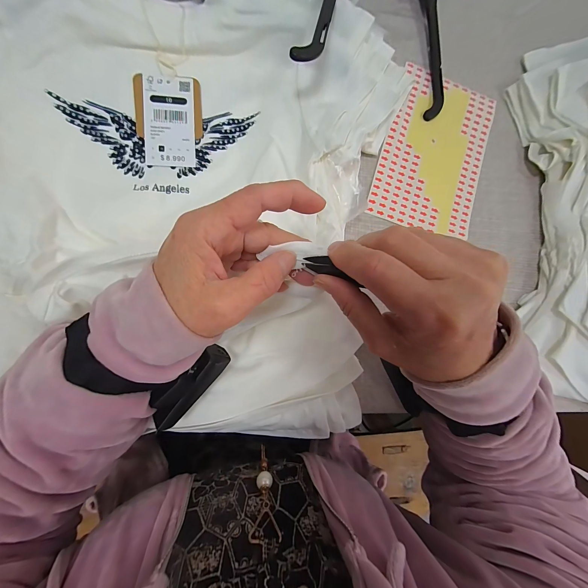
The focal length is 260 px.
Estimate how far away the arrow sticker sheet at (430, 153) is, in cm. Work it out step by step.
Edges: (450, 80), (410, 226)
Actual span ≈ 17.9 cm
Apparent span = √((450 - 410)² + (226 - 80)²) = 151 px
Depth = focal length × actual span / apparent span = 260 × 17.9 / 151 = 30.8 cm
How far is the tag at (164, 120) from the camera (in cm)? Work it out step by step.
Edges: (168, 76), (168, 166)
Actual span ≈ 8.6 cm
Apparent span = 166 - 76 = 90 px
Depth = focal length × actual span / apparent span = 260 × 8.6 / 90 = 24.8 cm
